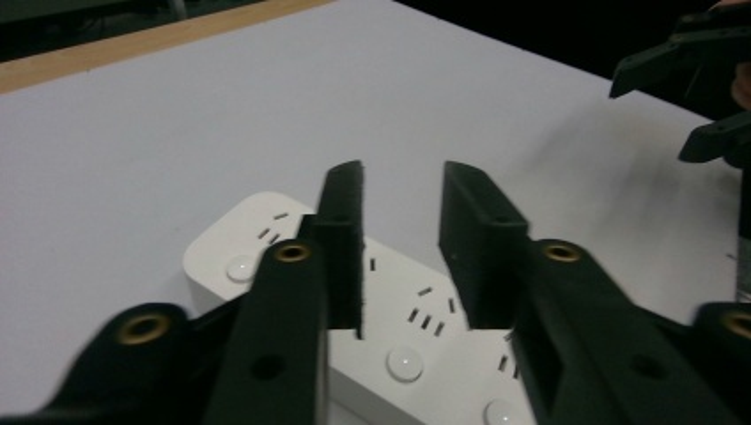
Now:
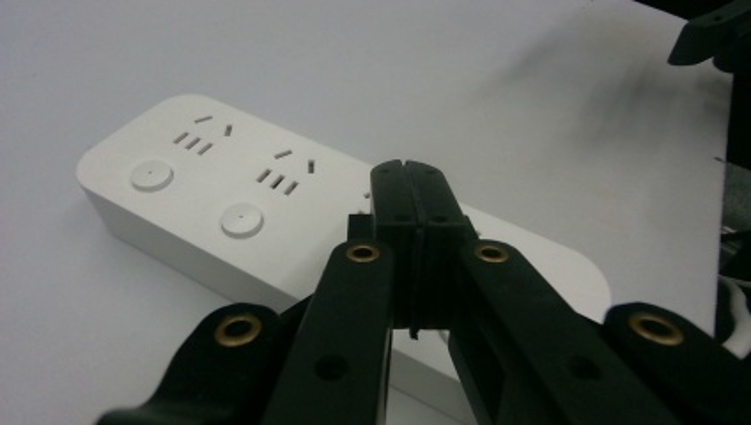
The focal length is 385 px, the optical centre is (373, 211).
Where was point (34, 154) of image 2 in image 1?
[133, 234]
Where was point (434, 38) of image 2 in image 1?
[467, 128]
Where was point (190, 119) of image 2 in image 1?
[270, 215]
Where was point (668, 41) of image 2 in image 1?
[680, 137]
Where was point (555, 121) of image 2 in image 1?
[577, 213]
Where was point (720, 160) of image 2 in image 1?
[731, 257]
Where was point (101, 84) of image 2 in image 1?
[184, 168]
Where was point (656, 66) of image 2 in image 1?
[669, 161]
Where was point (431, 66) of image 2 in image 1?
[465, 156]
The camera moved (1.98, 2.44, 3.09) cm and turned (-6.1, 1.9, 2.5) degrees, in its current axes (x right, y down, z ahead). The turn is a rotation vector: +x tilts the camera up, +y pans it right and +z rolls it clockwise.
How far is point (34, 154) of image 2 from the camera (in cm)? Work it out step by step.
Same point in image 1: (133, 234)
Lens distortion: small
With the camera's turn undone = (133, 234) rotated by (6.1, -1.9, -2.5) degrees = (116, 204)
Parallax in x = 116 - 34 = 82 px
Pixels from centre = 116 - 373 = -257 px
Depth = (focal length · move right - pixels from centre · move ahead) / parallax = (385 · 1.98 - (-257) · 3.09) / 82 = (762.3 - (-794.13)) / 82 = 1556.43 / 82 = 19.0 cm
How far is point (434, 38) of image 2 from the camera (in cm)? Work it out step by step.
Same point in image 1: (467, 128)
Lens distortion: small
With the camera's turn undone = (467, 128) rotated by (6.1, -1.9, -2.5) degrees = (451, 81)
Parallax in y = 81 - 38 = 43 px
Pixels from centre = 81 - 211 = -130 px
Depth = (focal length · move down - pixels from centre · move ahead) / parallax = (385 · 2.44 - (-130) · 3.09) / 43 = (939.4 - (-401.7)) / 43 = 1341.1 / 43 = 31.2 cm
